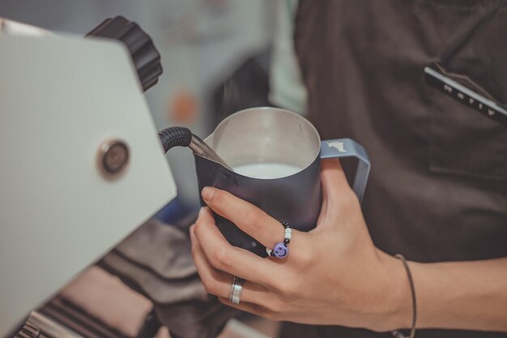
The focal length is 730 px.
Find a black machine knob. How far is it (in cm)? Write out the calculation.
Pixel: (134, 46)
Opposite edges: (108, 19), (159, 75)
Apparent span = sqrt((159 - 108)^2 + (75 - 19)^2) = 76 px
True span: about 5.5 cm
Distance from the camera = focal length * true span / apparent span = 730 * 5.5 / 76 = 52.8 cm
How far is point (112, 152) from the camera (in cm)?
49.2
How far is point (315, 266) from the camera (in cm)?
61.0
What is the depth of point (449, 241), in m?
0.747
